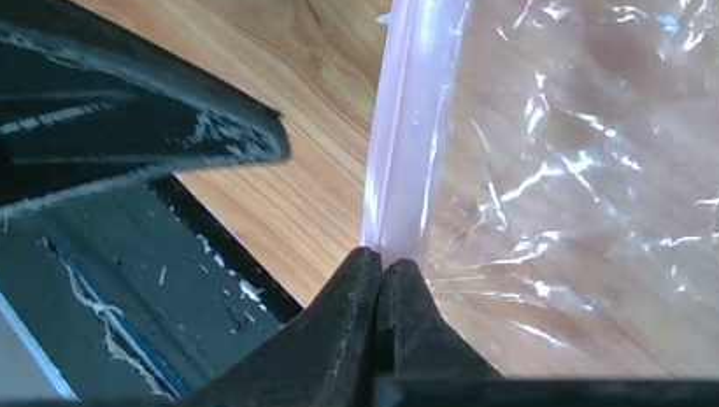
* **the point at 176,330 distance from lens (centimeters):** 31
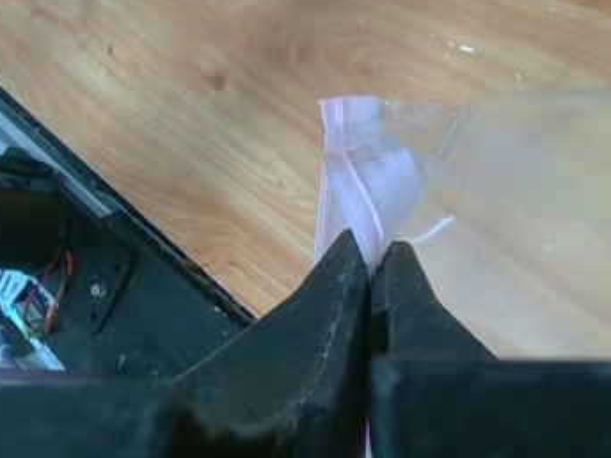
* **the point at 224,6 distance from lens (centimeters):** 56
